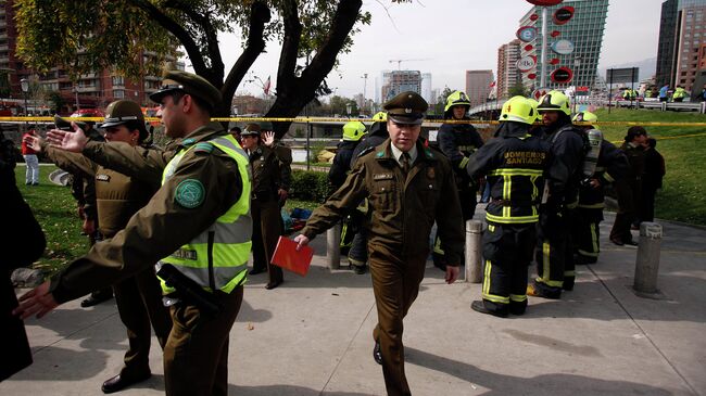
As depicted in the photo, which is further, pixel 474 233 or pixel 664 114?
pixel 664 114

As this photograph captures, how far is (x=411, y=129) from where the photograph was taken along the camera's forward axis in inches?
126

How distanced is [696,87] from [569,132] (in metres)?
36.8

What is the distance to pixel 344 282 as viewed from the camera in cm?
594

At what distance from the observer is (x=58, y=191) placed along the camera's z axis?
41.5 feet

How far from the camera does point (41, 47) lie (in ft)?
27.9

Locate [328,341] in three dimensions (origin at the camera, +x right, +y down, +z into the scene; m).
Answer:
(-0.22, 1.31, 4.23)

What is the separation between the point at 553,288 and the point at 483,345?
1.67 meters

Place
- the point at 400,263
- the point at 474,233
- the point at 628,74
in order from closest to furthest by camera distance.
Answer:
the point at 400,263, the point at 474,233, the point at 628,74

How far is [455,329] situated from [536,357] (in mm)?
798

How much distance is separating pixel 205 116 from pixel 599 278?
5733 mm

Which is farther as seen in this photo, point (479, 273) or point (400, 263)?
point (479, 273)

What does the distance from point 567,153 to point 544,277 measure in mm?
1471

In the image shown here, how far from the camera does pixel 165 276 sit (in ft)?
7.22

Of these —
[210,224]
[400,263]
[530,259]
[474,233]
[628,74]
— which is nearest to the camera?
[210,224]

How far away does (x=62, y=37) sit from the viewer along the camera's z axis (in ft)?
28.2

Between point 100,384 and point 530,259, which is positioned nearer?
point 100,384

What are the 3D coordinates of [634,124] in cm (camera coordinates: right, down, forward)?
(486, -127, 796)

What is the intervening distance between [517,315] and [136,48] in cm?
978

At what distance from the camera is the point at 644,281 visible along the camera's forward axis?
18.0ft

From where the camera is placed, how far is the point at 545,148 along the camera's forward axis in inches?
192

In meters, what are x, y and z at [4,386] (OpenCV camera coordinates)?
(-2.60, 1.41, 3.45)

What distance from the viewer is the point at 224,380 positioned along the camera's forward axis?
8.81ft
